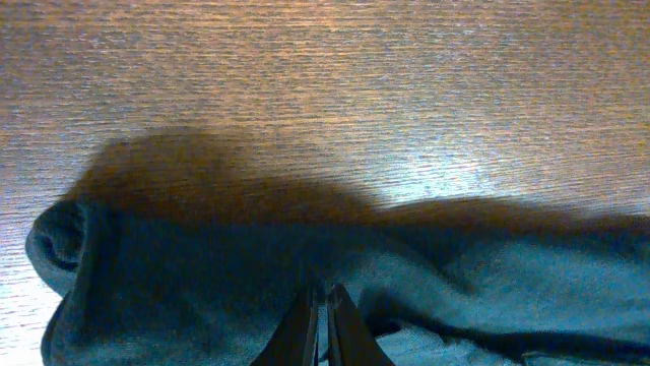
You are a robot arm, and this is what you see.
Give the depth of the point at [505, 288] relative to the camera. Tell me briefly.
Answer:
The point at [505, 288] sits 0.137 m from the camera.
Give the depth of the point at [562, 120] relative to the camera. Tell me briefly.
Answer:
The point at [562, 120] sits 0.127 m from the camera.
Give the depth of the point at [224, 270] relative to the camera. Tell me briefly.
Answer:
The point at [224, 270] sits 0.105 m from the camera.
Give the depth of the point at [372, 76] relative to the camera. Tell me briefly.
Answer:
The point at [372, 76] sits 0.111 m from the camera.
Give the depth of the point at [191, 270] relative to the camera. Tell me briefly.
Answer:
The point at [191, 270] sits 0.102 m from the camera.
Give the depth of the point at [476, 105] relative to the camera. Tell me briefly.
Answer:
The point at [476, 105] sits 0.120 m from the camera.
